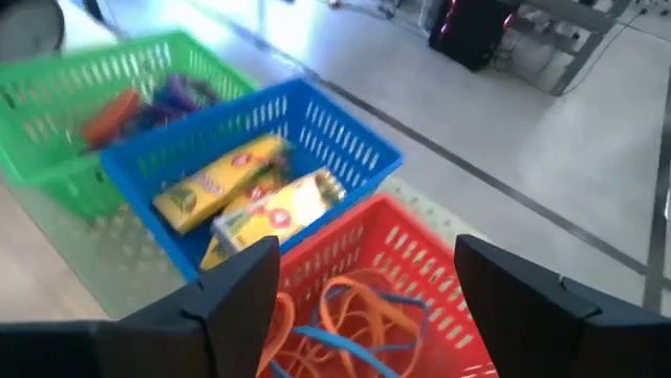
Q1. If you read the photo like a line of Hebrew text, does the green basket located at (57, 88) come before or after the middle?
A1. After.

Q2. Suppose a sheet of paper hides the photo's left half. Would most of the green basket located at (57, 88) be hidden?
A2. Yes.

